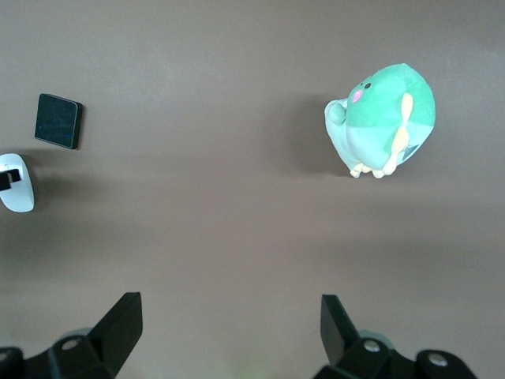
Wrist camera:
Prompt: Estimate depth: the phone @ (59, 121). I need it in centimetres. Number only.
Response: 54.1

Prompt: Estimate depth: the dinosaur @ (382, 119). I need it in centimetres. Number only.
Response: 34.8

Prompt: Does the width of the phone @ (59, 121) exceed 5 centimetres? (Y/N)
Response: Y

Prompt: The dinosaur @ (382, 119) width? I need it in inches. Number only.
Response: 4.2

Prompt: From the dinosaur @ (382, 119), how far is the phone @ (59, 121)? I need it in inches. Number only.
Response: 21.0

